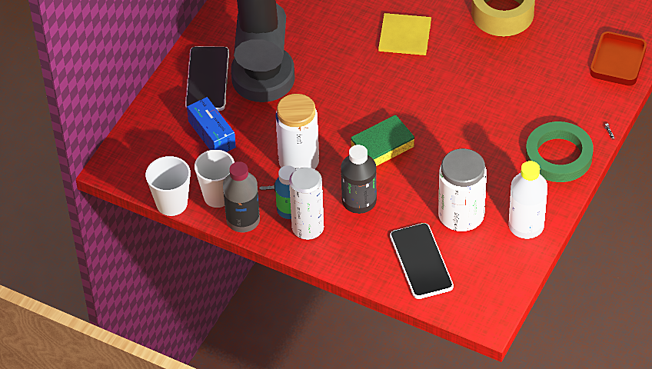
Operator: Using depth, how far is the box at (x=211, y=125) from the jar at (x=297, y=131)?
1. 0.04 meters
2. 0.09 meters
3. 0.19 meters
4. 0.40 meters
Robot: 3
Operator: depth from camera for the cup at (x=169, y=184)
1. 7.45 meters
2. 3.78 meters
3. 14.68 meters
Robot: 2
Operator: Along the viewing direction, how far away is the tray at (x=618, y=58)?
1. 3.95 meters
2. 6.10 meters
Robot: 1
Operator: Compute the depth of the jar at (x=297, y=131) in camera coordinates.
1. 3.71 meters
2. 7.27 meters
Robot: 1
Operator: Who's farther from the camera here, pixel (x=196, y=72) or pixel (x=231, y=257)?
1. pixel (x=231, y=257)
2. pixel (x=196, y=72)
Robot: 1
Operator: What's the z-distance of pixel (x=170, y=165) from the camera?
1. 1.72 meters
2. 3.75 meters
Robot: 2
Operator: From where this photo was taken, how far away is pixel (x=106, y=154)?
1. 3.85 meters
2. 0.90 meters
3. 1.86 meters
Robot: 1
